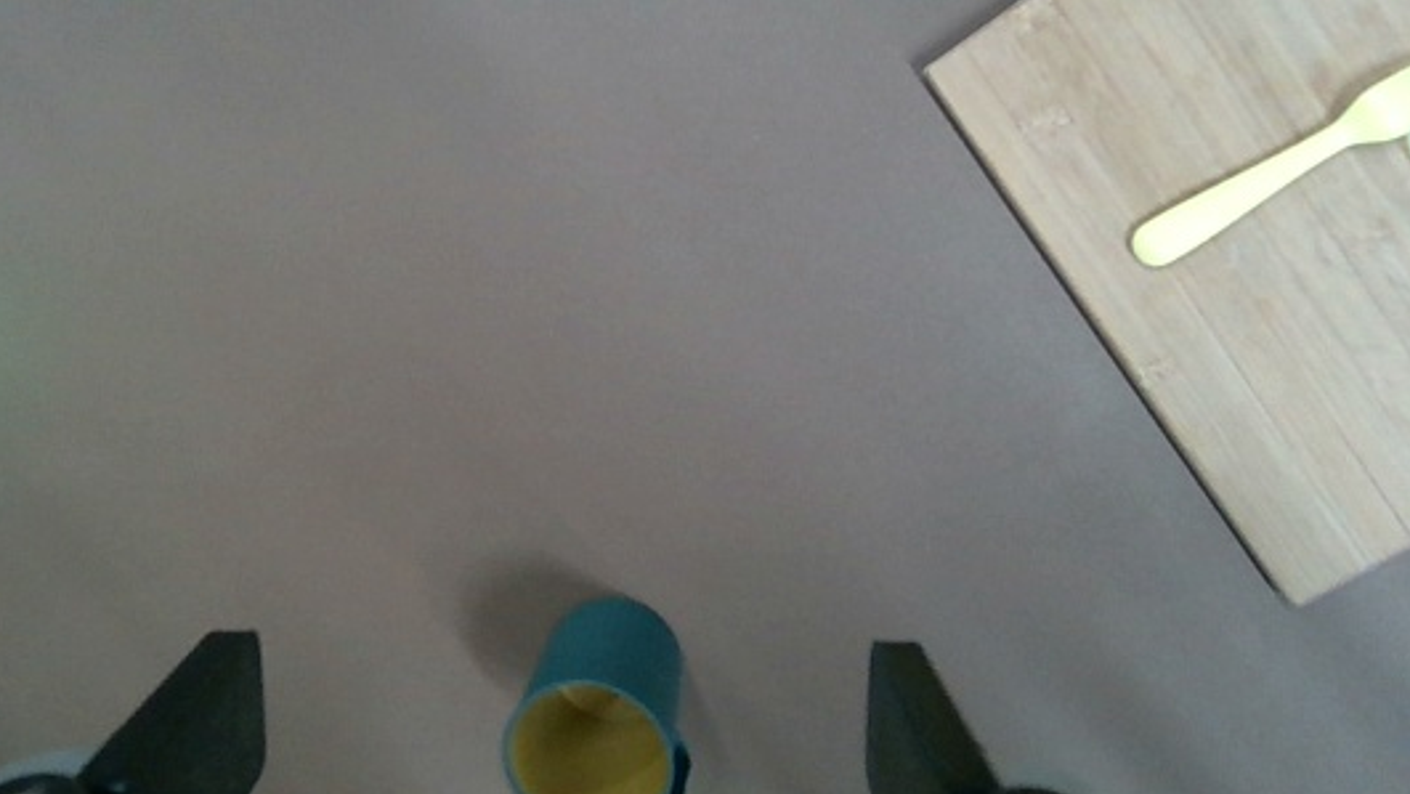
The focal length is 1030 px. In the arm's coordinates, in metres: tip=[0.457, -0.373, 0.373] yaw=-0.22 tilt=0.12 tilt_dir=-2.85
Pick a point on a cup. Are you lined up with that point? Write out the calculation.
Cup: at (598, 760)
Where the gripper would land: (690, 317)
Error right in the image ≈ -0.047 m
Error up in the image ≈ -0.225 m
Image right, in the arm's axes = (cos(yaw), sin(yaw)) = (cos(-0.22), sin(-0.22)) = (0.976, -0.218)
Image up, in the arm's axes = (-sin(yaw), cos(yaw)) = (0.218, 0.976)
Move = error right × image right + error up × image up = -0.047 × (0.976, -0.218) + (-0.225) × (0.218, 0.976) = (-0.095, -0.209) m
Goal = tip + move = (0.457, -0.373) + (-0.095, -0.209) = (0.362, -0.582) m
Distance to move = √((-0.095)² + (-0.209)²) = 0.230 m
Lined up (within 0.02 m)? 0.230 ≥ 0.02, so no
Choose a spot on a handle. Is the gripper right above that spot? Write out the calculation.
Handle: at (1222, 203)
Where the gripper would land: (690, 317)
Error right in the image ≈ 0.251 m
Error up in the image ≈ 0.058 m
Image right, in the arm's axes = (cos(yaw), sin(yaw)) = (cos(-0.22), sin(-0.22)) = (0.976, -0.218)
Image up, in the arm's axes = (-sin(yaw), cos(yaw)) = (0.218, 0.976)
Move = error right × image right + error up × image up = 0.251 × (0.976, -0.218) + 0.058 × (0.218, 0.976) = (0.258, 0.002) m
Goal = tip + move = (0.457, -0.373) + (0.258, 0.002) = (0.715, -0.371) m
Distance to move = √(0.258² + 0.002²) = 0.258 m
Lined up (within 0.02 m)? 0.258 ≥ 0.02, so no
